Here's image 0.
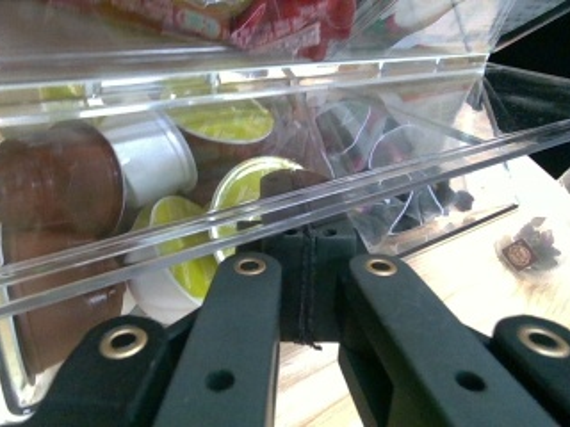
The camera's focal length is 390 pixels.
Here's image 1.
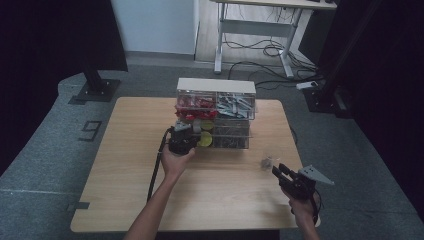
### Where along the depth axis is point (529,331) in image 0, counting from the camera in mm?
62

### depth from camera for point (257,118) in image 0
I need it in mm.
173

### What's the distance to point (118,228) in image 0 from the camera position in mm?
153

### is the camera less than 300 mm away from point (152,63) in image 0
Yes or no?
Yes.

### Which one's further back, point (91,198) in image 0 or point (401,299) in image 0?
point (91,198) in image 0

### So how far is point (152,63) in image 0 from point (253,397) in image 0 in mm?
113

